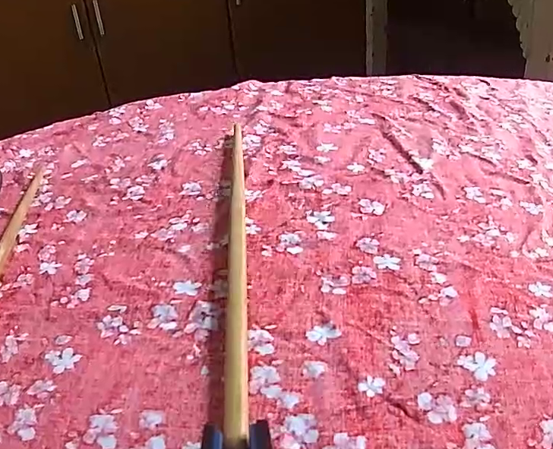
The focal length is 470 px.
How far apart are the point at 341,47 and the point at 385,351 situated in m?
1.401

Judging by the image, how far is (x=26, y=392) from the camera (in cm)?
13.6

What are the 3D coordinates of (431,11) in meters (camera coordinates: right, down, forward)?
(0.501, -0.708, 1.347)

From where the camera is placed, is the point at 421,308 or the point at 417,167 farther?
the point at 417,167

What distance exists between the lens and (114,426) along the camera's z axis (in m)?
0.126

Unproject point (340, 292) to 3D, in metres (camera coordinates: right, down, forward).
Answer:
(0.024, 0.025, 0.171)

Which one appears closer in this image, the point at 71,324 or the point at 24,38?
the point at 71,324

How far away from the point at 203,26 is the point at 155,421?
130.6 cm

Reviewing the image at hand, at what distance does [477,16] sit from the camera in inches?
54.27

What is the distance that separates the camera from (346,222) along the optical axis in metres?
0.204

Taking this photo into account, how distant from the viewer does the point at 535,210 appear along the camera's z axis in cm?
21.5

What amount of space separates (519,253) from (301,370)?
4.58 inches

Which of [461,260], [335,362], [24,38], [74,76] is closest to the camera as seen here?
[335,362]

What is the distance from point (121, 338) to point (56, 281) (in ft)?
0.159

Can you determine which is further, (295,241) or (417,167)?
(417,167)

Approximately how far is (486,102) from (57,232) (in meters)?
0.304

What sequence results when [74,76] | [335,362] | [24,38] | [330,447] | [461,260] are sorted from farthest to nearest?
1. [74,76]
2. [24,38]
3. [461,260]
4. [335,362]
5. [330,447]

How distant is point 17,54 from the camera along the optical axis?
112.8 centimetres

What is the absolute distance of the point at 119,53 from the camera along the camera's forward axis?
1233 mm

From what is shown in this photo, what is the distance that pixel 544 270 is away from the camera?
0.179 metres

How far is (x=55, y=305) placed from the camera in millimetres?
170

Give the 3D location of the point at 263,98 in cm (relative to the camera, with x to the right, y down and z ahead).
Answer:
(-0.8, -8.7, 31.3)

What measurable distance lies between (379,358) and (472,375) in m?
0.033
